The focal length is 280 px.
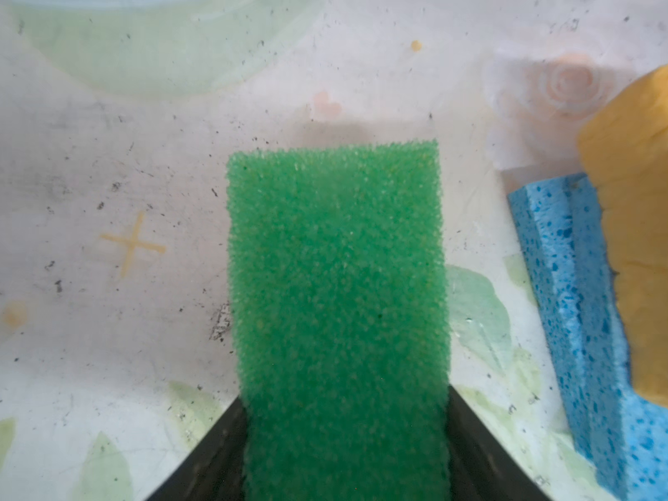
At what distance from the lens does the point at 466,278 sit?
139 millimetres

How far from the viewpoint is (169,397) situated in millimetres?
141

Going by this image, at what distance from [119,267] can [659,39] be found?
313 millimetres

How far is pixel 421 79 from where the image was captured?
0.148 metres

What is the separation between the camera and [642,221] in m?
0.092

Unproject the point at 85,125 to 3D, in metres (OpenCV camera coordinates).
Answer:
(-0.131, -0.062, 0.155)

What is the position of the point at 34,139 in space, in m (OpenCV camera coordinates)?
(-0.157, -0.055, 0.155)

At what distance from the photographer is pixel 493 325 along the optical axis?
0.449 feet

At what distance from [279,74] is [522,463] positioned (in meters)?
0.219

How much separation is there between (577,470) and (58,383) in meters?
0.250

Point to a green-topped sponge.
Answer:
(335, 278)

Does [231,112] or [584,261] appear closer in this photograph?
[584,261]

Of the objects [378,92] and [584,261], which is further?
[378,92]

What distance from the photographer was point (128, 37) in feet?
0.518

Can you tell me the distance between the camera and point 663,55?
0.143 meters

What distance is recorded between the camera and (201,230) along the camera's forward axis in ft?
0.482

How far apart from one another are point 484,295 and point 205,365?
0.141m

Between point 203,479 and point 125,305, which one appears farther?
point 125,305
